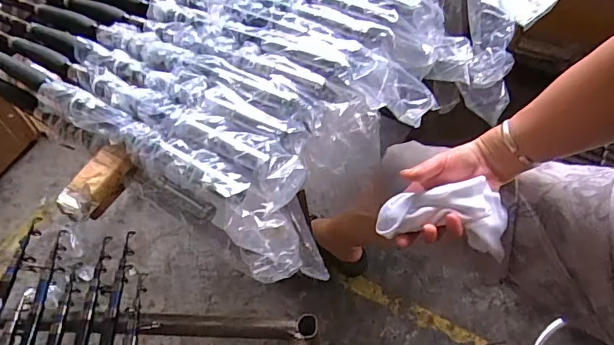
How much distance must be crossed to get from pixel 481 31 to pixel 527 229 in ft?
0.914

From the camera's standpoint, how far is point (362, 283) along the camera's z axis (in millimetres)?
1043

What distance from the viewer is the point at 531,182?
0.531 meters

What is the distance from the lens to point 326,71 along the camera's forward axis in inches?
20.93

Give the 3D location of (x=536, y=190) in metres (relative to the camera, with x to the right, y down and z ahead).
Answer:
(0.262, 0.020, 0.523)

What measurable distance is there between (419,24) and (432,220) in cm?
25.7

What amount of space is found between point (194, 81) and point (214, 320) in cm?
27.4

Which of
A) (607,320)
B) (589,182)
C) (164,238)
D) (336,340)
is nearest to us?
(607,320)

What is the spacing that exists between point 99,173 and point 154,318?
17.6 centimetres

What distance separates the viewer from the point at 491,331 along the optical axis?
95.5 cm

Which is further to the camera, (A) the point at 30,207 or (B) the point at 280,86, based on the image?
(A) the point at 30,207

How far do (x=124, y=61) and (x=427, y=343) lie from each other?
0.799 m

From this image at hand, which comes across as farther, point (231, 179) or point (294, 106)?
point (294, 106)

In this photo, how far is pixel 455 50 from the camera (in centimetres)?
57.8

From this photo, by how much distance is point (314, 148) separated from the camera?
0.543m

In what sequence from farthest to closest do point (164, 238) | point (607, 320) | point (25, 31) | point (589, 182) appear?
1. point (164, 238)
2. point (25, 31)
3. point (589, 182)
4. point (607, 320)

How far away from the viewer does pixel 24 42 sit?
58.7cm

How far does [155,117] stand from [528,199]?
42.8 centimetres

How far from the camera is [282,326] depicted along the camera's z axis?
20.37 inches

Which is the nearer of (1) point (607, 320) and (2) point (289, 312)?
(1) point (607, 320)

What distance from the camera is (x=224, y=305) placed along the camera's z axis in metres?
1.022

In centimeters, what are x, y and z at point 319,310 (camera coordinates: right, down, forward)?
(2.7, 30.4, 101.2)

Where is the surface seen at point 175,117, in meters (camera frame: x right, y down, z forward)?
(-0.145, -0.060, 0.505)
